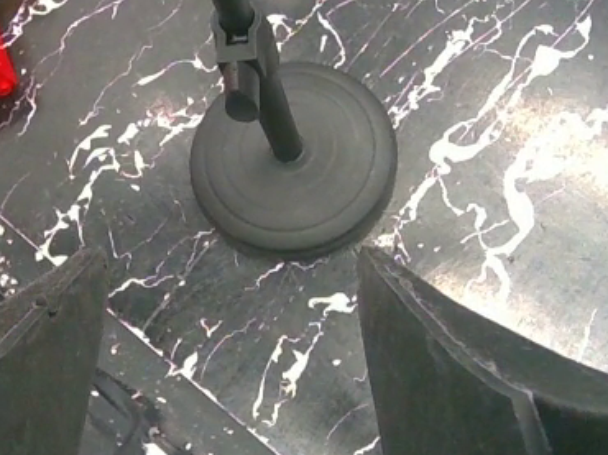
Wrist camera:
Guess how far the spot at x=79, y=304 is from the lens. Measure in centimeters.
around 12.3 cm
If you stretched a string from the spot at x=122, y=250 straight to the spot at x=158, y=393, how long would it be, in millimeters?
around 82 mm
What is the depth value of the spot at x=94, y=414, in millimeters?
around 345 mm
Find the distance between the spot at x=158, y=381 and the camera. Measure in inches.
around 13.6 in
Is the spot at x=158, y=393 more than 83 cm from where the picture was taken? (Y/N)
N
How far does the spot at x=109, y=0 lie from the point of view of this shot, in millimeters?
around 410 mm
